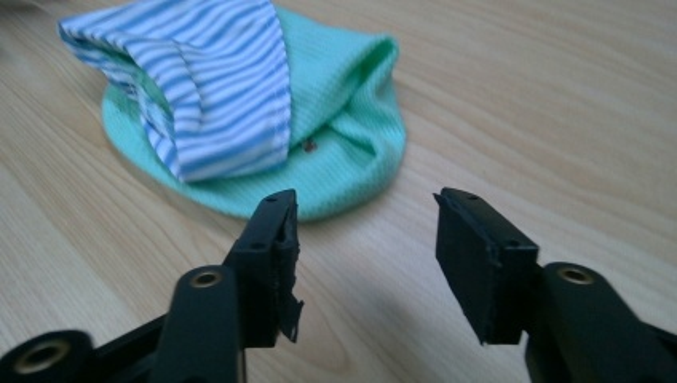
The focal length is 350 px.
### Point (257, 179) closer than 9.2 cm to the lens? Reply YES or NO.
NO

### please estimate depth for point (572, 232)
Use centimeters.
About 14.6 cm

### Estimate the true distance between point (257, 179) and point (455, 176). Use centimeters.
About 9.2 cm

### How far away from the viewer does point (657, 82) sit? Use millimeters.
About 192 mm

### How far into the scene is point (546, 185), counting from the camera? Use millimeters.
About 158 mm

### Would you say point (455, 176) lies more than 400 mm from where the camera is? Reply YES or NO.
NO

